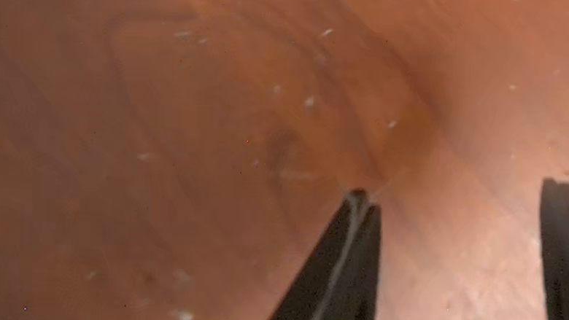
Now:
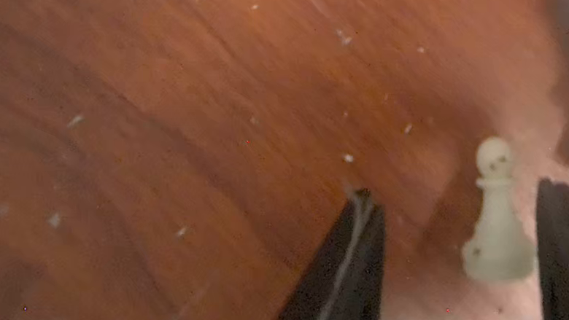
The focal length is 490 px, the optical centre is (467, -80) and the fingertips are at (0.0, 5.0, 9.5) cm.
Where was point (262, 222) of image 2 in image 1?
[448, 126]
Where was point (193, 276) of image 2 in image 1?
[398, 158]
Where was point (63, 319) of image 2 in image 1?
[311, 173]
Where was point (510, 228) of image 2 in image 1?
out of view
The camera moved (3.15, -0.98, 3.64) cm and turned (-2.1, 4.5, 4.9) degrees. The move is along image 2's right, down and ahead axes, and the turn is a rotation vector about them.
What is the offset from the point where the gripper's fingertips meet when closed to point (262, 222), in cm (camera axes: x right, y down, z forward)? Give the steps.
In image 1: (448, 126)
Lens distortion: small
With the camera's turn undone = (448, 126) rotated by (2.1, -4.5, -4.9) degrees = (427, 109)
Shift in x = 427 - 262 = 165 px
Pixels from centre = 427 - 467 = -40 px
Depth = (focal length * move right - pixels from centre * move ahead) / shift = (490 * 3.15 - (-40) * 3.64) / 165 = (1543.5 - (-145.6)) / 165 = 1689.1 / 165 = 10.2 cm
Right of the camera ~ -4.3 cm
Down from the camera ~ 5.9 cm
Offset = (right, down, depth) - fingertips = (-4.3, 5.9, 10.2) - (0.0, 5.0, 9.5) = (-4.3, 0.9, 0.7) cm
Would closing now pinch that exact spot? maybe
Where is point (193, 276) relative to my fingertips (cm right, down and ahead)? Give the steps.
In image 1: (398, 158)
Lens distortion: small
With the camera's turn undone = (398, 158) rotated by (2.1, -4.5, -4.9) degrees = (380, 146)
Shift in x = 380 - 193 = 187 px
Pixels from centre = 380 - 467 = -87 px
Depth = (focal length * move right - pixels from centre * move ahead) / shift = (490 * 3.15 - (-87) * 3.64) / 187 = (1543.5 - (-316.68)) / 187 = 1860.18 / 187 = 9.9 cm
Right of the camera ~ -5.6 cm
Down from the camera ~ 6.8 cm
Offset = (right, down, depth) - fingertips = (-5.6, 6.8, 9.9) - (0.0, 5.0, 9.5) = (-5.6, 1.8, 0.4) cm
Would closing now pinch that exact spot? no
